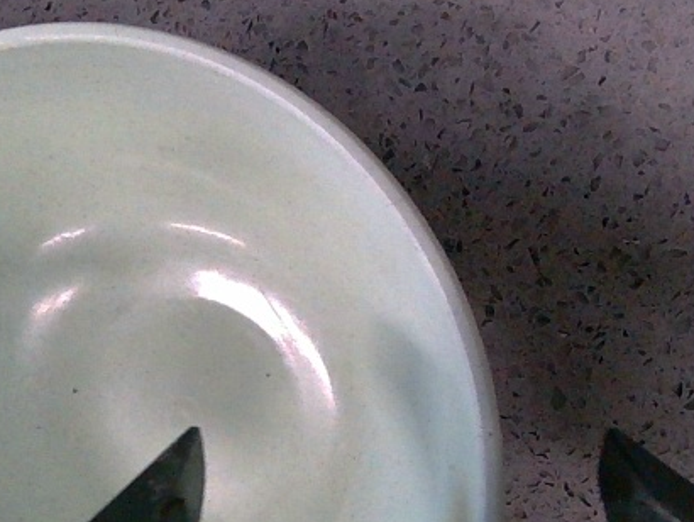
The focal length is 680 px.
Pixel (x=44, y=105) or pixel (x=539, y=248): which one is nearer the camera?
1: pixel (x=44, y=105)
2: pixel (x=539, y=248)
1
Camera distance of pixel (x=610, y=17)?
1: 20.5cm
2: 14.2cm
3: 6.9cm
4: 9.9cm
2
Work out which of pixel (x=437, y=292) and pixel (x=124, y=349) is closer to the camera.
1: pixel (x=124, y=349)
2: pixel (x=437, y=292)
2
